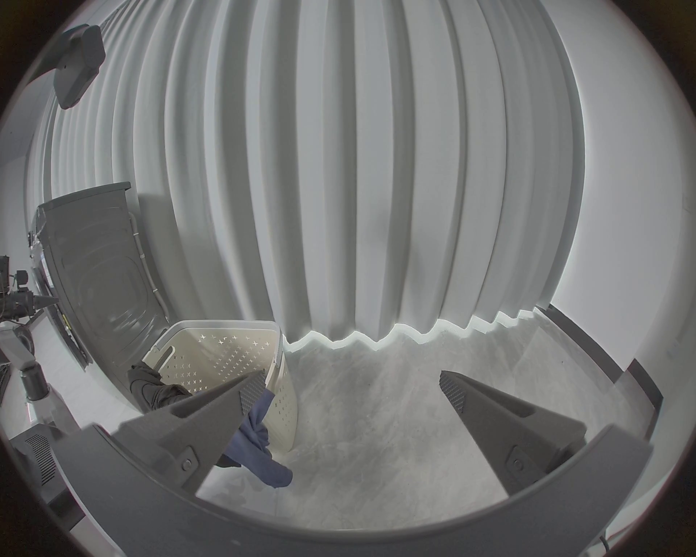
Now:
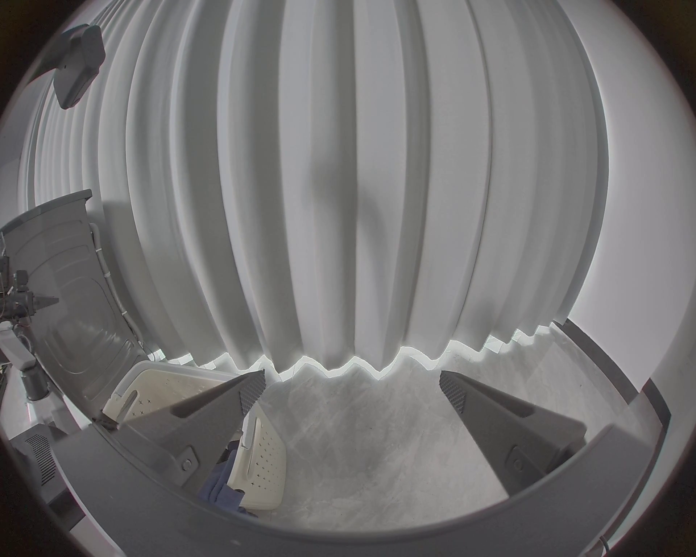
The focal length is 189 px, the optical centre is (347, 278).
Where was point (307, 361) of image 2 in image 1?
[315, 335]
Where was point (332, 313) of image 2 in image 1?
[337, 288]
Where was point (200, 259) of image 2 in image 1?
[233, 243]
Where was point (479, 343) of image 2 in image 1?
[463, 322]
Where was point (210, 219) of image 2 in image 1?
[242, 212]
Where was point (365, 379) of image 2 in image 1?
[364, 348]
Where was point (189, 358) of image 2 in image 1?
hidden
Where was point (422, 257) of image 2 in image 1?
[408, 244]
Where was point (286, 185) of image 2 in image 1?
[303, 187]
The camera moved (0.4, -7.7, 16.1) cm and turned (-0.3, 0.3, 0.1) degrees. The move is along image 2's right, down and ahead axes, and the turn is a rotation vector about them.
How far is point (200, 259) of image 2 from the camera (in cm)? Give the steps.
Same point in image 1: (233, 243)
Lens distortion: too large to triangulate
Depth ≈ 47.4 cm
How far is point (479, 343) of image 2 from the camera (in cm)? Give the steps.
Same point in image 1: (463, 322)
Lens distortion: too large to triangulate
Depth ≈ 71.7 cm
